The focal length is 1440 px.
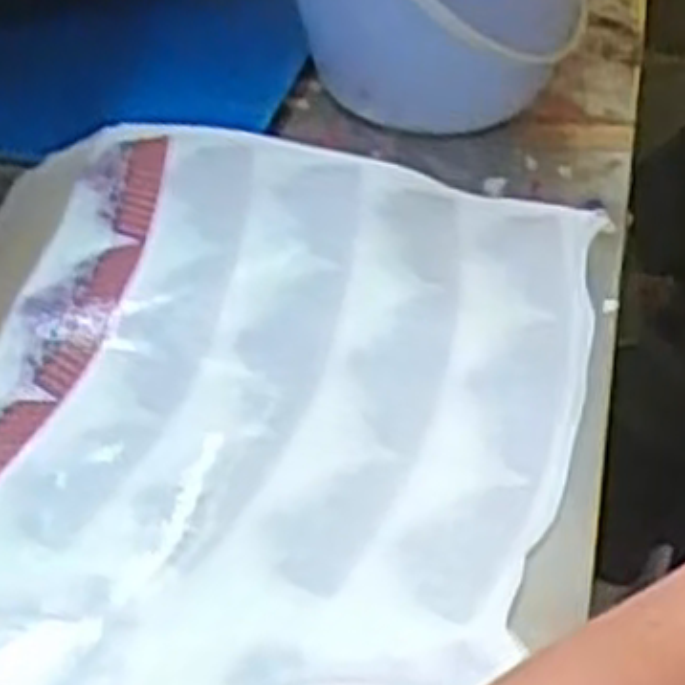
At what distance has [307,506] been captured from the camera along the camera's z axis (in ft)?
1.602

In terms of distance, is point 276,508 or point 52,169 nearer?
point 276,508

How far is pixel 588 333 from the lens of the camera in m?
0.547

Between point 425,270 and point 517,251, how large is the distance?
0.040 m

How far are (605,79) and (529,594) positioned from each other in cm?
31.6

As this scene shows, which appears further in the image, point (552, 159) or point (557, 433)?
point (552, 159)

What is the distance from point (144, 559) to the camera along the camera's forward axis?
0.467 m

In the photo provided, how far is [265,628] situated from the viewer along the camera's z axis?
0.445 meters

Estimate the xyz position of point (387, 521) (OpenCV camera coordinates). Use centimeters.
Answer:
(1.5, 6.0, 48.2)

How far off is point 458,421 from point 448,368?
0.028 m

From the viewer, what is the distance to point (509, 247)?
1.917 ft

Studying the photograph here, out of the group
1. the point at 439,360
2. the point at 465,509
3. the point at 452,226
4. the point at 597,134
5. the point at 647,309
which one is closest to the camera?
the point at 465,509

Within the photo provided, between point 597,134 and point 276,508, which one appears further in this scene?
point 597,134

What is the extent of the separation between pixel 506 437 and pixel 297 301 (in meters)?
0.101

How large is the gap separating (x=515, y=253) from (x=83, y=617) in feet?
0.767

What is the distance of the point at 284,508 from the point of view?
1.599 ft

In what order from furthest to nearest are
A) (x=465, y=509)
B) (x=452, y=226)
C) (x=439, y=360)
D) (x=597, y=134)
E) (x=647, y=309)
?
(x=647, y=309)
(x=597, y=134)
(x=452, y=226)
(x=439, y=360)
(x=465, y=509)

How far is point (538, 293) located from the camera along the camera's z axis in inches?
22.07

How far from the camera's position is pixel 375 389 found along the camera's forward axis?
52.8 centimetres

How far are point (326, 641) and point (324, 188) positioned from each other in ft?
0.729

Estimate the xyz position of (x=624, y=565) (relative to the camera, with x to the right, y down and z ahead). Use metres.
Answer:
(0.241, 0.190, 1.208)

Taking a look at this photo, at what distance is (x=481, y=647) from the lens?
43.8 centimetres

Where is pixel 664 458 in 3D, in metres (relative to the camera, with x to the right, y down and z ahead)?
(0.279, 0.100, 1.228)
